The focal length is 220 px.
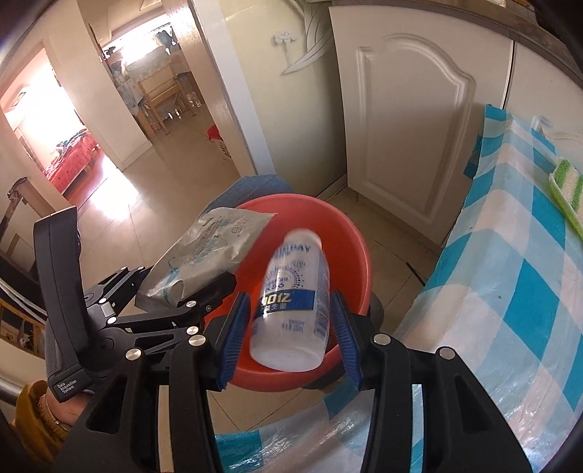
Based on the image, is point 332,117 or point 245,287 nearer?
point 245,287

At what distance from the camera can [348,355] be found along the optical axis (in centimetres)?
7.8

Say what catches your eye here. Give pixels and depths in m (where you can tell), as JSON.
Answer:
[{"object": "pack", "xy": [211, 251], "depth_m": 0.189}, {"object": "white plastic bottle", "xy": [292, 298], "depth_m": 0.105}, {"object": "blue checked cloth", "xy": [510, 284]}]

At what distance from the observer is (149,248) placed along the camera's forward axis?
104.4cm

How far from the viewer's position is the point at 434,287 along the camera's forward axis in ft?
0.44

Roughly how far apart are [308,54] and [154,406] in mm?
684

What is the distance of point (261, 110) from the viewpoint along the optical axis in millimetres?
496

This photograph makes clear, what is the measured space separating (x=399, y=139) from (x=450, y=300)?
0.50 m

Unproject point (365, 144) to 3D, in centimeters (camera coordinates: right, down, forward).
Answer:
(20.9, -28.0, 58.7)

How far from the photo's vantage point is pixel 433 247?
65.9 cm

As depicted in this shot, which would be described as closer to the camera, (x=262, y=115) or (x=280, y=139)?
(x=262, y=115)

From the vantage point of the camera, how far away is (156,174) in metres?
1.47

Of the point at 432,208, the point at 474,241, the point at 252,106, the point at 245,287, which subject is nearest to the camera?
the point at 474,241

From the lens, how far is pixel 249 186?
1.162 ft

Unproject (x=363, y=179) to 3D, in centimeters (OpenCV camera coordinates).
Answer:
(23.6, -20.7, 71.3)

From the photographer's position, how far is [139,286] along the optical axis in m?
0.17

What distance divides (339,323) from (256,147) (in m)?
0.52

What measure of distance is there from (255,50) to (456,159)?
0.52m
